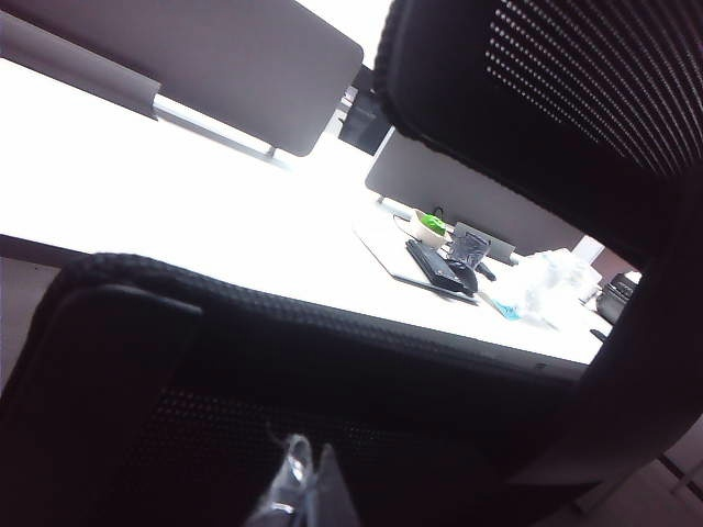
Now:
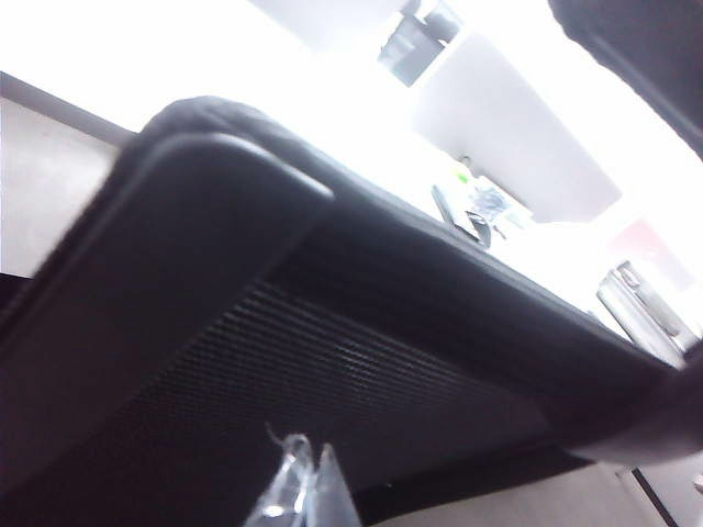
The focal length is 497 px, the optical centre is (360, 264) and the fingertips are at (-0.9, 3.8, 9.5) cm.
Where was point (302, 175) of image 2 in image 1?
[174, 301]
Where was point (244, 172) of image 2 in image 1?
[127, 310]
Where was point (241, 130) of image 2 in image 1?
[120, 278]
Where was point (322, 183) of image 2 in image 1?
[192, 304]
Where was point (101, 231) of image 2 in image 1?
[31, 376]
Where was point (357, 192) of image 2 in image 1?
[225, 304]
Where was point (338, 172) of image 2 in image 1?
[207, 291]
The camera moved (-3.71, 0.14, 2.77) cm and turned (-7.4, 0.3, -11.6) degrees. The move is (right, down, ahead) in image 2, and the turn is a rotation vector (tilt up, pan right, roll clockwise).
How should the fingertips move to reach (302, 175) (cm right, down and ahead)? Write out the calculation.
Same point in image 1: (174, 301)
Lens distortion: small
Without the rotation = (174, 301) rotated by (7.4, -0.3, 11.6) degrees = (173, 198)
Disparity in x = 173 − 302 = -129 px
Pixels from centre = 173 − 360 = -187 px
Depth = (focal length × move right − pixels from centre × move ahead) / disparity = (497 × (-3.71) − (-187) × 2.77) / (-129) = (-1843.87 − (-517.99)) / (-129) = -1325.88 / (-129) = 10.3 cm
Right of the camera = (x − centre x) × depth / focal length = (302 − 360) × 10.3 / 497 = -1.2 cm
Down from the camera = (y − centre y) × depth / focal length = (175 − 264) × 10.3 / 497 = -1.8 cm
Offset = (right, down, depth) − fingertips = (-1.2, -1.8, 10.3) − (-0.9, 3.8, 9.5) = (-0.3, -5.6, 0.8) cm
Would closing now pinch that exact spot? no
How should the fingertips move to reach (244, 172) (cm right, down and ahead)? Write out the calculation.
Same point in image 1: (127, 310)
Lens distortion: small
Without the rotation = (127, 310) rotated by (7.4, -0.3, 11.6) degrees = (125, 198)
Disparity in x = 125 − 244 = -119 px
Pixels from centre = 125 − 360 = -235 px
Depth = (focal length × move right − pixels from centre × move ahead) / disparity = (497 × (-3.71) − (-235) × 2.77) / (-119) = (-1843.87 − (-650.95)) / (-119) = -1192.92 / (-119) = 10.0 cm
Right of the camera = (x − centre x) × depth / focal length = (244 − 360) × 10.0 / 497 = -2.3 cm
Down from the camera = (y − centre y) × depth / focal length = (172 − 264) × 10.0 / 497 = -1.9 cm
Offset = (right, down, depth) − fingertips = (-2.3, -1.9, 10.0) − (-0.9, 3.8, 9.5) = (-1.4, -5.7, 0.5) cm
Would closing now pinch that exact spot? no
